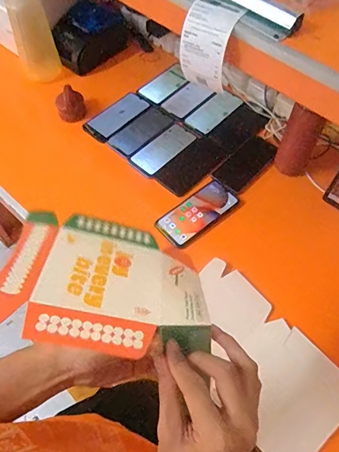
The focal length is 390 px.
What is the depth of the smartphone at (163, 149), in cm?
88.4
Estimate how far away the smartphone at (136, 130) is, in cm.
91.2
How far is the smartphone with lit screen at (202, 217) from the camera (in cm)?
79.4
